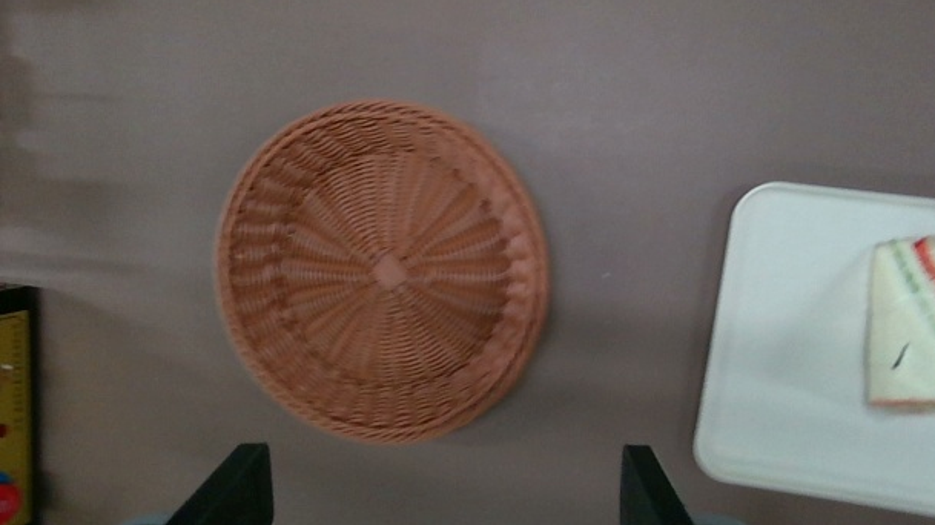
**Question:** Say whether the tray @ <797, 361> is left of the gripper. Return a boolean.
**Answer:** false

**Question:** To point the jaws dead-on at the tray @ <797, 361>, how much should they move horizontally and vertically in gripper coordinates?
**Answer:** Go 27.6 centimetres right and 9.0 centimetres down.

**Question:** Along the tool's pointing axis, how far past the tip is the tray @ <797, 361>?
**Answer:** Around 33.8 centimetres to go.

